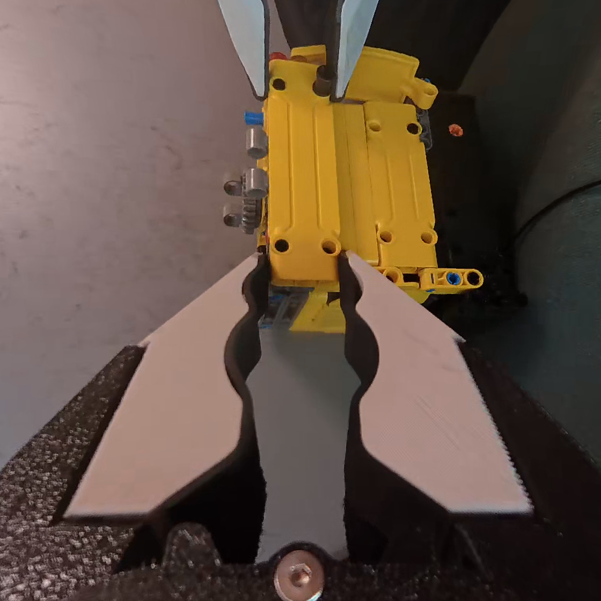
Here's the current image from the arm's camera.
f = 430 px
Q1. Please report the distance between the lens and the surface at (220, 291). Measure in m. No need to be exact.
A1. 0.11 m

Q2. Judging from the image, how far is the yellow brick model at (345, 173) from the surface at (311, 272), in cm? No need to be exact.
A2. 5 cm

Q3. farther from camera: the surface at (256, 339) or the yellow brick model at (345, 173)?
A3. the yellow brick model at (345, 173)

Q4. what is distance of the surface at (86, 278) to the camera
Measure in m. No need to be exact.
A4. 0.22 m

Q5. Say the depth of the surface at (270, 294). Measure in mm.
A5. 158 mm

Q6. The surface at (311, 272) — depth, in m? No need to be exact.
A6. 0.14 m

